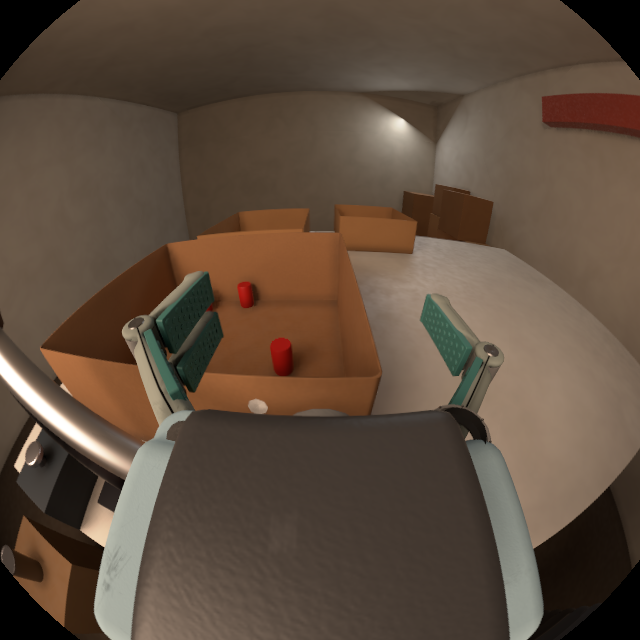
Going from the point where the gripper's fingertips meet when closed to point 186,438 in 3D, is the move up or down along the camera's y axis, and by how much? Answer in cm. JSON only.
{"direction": "down", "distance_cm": 2.0}

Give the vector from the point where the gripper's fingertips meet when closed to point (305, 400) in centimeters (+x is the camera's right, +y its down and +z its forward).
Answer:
(-1.4, 8.7, 9.3)

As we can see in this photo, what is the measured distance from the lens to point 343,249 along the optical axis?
0.551 m

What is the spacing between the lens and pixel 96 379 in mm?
231

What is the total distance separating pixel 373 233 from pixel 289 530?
4.018 ft

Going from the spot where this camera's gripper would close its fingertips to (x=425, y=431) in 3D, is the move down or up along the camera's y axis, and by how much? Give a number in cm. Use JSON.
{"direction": "down", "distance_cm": 1.9}

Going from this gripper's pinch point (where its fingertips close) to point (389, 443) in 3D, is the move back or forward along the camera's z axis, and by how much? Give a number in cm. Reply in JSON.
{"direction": "back", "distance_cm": 11.3}

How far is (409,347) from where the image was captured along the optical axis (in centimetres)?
57.3

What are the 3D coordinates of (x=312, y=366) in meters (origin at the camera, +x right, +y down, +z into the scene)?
(-0.016, 0.101, 0.519)

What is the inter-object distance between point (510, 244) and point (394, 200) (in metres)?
2.209

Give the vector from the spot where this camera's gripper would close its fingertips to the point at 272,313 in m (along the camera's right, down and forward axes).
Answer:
(-0.138, -0.011, 0.561)

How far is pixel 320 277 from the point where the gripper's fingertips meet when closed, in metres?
0.591

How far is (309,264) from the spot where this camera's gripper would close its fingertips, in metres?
0.577

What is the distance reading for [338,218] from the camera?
45.38 inches

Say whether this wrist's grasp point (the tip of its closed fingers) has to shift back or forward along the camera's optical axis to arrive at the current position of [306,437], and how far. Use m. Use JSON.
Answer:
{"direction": "back", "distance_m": 0.112}

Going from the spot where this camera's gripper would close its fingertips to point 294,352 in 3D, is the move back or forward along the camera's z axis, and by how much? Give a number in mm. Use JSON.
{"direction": "forward", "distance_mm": 423}

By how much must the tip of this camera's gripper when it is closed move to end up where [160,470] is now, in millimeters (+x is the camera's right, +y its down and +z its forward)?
(-30, 36, -100)

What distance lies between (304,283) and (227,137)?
3.803 metres

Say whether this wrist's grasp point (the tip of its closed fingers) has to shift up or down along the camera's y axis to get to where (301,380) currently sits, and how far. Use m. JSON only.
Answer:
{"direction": "down", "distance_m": 0.062}

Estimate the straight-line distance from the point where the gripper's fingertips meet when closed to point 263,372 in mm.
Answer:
406
